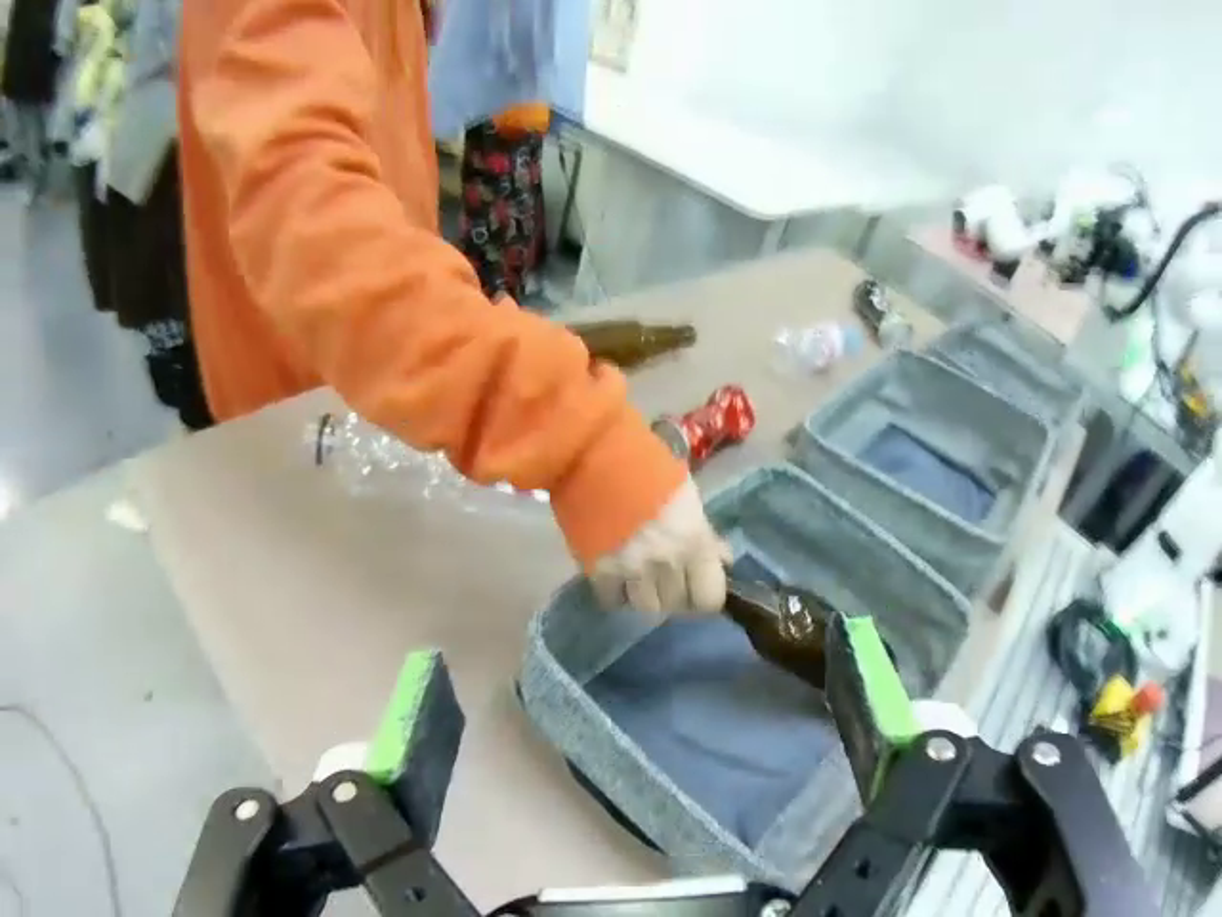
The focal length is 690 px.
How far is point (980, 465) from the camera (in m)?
0.759
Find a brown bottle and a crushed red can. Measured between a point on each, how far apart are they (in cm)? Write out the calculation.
Brown bottle: pixel (625, 342), depth ≈ 71.4 cm
Crushed red can: pixel (722, 421), depth ≈ 65.1 cm
Offset across the image ≈ 12.5 cm
Depth offset = 71.4 - 65.1 = 6.3 cm
Total distance = sqrt(offset across the image^2 + depth offset^2) = sqrt(12.5^2 + 6.3^2) = 14.0 cm
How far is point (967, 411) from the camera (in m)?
0.757
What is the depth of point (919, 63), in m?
2.859
